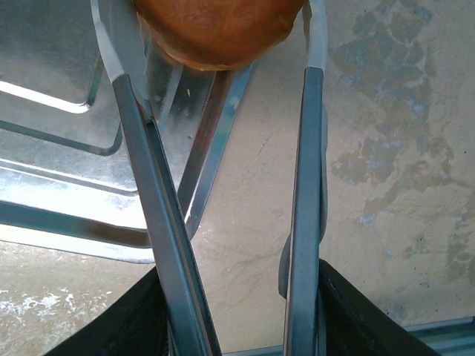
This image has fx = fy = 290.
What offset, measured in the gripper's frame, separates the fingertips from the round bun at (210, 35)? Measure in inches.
Left by 0.6 inches, then up by 2.7 inches, then forward by 3.2 inches.
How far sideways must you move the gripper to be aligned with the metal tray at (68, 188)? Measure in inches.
Left by 4.4 inches.
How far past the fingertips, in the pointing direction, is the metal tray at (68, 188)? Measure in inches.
3.5 inches.
